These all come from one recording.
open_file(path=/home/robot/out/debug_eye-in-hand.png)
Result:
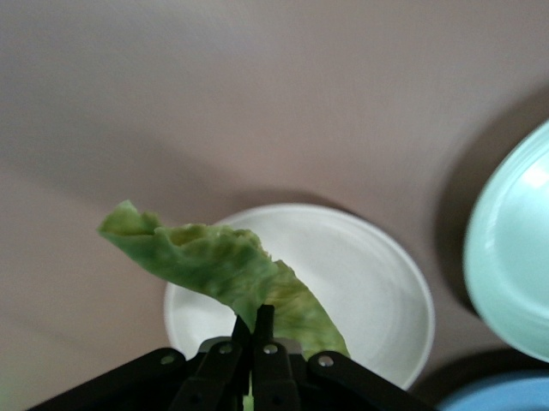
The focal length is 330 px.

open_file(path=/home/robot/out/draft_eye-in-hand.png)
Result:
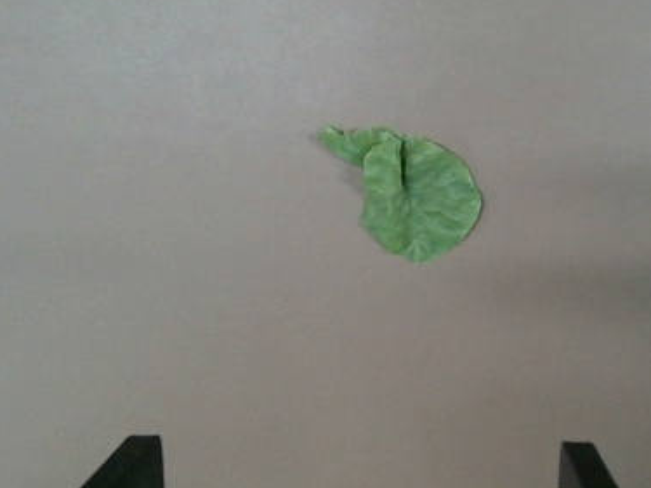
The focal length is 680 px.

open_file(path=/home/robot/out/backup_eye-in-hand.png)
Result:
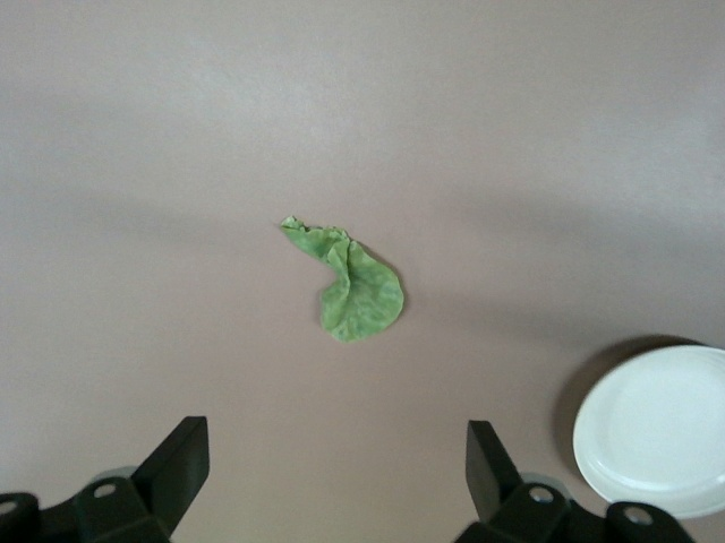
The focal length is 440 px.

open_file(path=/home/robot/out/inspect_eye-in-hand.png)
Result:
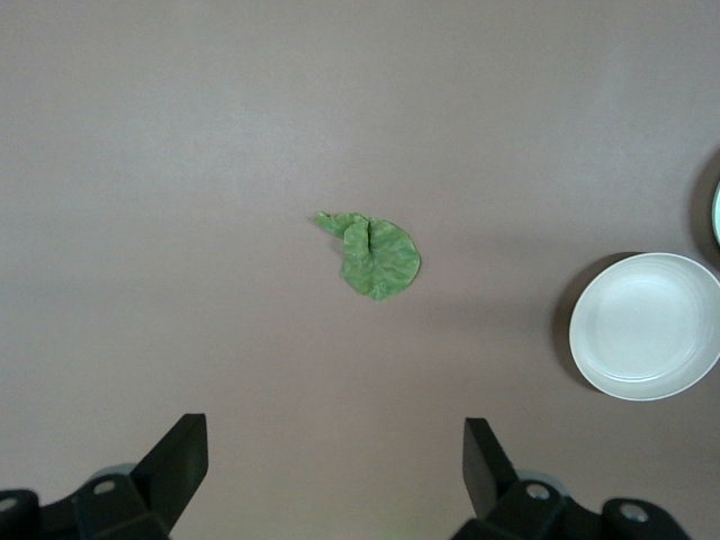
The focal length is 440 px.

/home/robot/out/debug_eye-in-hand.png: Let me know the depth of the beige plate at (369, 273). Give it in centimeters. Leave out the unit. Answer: 23.9
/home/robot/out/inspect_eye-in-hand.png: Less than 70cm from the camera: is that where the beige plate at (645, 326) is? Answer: Yes.
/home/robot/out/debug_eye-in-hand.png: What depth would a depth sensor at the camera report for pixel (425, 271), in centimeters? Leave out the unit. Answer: 24.4
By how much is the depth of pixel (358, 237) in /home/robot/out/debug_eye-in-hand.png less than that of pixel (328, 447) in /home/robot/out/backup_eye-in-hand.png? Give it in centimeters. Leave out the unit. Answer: 28.8
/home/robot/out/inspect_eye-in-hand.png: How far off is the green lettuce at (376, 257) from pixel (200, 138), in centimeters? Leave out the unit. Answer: 27.3
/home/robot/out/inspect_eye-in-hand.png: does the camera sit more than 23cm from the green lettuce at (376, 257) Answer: Yes.
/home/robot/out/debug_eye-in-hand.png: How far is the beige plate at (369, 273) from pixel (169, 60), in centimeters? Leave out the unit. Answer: 20.1
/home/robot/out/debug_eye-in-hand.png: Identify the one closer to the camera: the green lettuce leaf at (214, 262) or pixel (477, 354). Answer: green lettuce leaf at (214, 262)
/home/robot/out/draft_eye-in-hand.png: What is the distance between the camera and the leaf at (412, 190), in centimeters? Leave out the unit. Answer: 56.7
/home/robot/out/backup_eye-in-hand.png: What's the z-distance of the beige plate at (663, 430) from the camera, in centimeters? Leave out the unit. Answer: 45.2
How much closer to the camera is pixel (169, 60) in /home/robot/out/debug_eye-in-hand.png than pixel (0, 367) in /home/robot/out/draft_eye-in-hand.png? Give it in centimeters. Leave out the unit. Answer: 45.7
